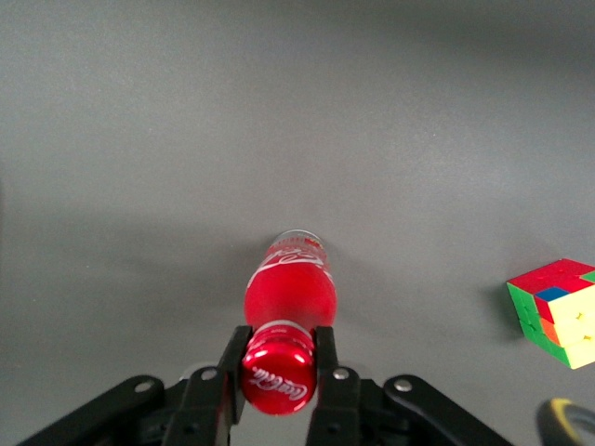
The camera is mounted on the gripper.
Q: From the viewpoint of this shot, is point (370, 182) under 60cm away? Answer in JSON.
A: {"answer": true}
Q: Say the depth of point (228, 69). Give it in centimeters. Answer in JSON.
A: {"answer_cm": 28.9}
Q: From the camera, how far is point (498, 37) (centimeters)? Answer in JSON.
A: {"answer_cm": 29.2}
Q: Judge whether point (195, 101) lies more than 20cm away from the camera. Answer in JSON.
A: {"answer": true}
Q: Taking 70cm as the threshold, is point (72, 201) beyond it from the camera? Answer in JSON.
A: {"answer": false}
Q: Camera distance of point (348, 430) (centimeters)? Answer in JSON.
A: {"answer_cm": 7.7}
